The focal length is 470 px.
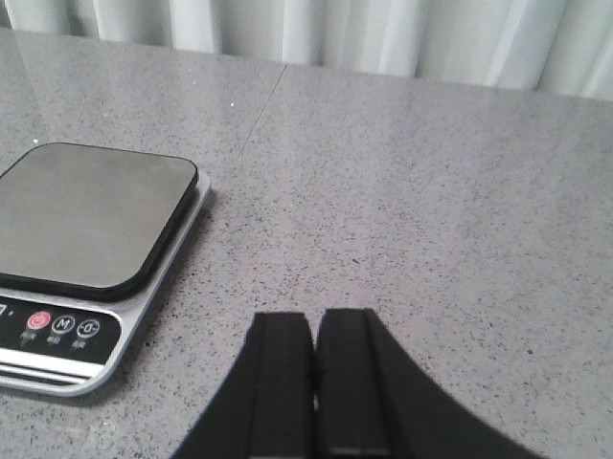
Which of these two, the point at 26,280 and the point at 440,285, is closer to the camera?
the point at 26,280

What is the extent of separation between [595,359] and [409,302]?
0.381ft

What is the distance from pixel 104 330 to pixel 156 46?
0.520 m

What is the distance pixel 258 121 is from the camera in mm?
509

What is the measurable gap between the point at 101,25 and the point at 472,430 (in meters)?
0.726

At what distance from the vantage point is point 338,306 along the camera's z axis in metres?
0.316

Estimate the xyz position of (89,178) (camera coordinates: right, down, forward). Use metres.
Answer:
(-0.157, -0.029, 0.349)

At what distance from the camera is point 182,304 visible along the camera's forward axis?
1.015ft

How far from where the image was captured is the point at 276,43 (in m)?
0.646

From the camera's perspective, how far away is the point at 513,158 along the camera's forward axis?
1.571 feet

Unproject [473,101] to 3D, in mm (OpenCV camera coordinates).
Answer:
(207, -142, 576)

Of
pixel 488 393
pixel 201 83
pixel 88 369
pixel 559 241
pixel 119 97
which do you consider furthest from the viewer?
pixel 201 83

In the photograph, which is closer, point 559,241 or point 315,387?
point 315,387

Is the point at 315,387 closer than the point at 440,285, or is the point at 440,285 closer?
the point at 315,387

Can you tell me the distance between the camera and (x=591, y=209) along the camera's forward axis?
41.7 cm

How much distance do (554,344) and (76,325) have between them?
0.289 meters

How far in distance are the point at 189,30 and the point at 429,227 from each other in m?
0.446

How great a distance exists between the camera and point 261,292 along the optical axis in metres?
0.321

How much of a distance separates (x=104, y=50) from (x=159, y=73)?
105 millimetres

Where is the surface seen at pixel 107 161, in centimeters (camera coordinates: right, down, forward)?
(-15.2, -4.4, 36.7)

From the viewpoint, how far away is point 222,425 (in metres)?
0.071

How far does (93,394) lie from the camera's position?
0.848 ft

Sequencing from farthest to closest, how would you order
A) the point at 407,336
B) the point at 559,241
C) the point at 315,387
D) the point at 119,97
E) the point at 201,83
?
1. the point at 201,83
2. the point at 119,97
3. the point at 559,241
4. the point at 407,336
5. the point at 315,387
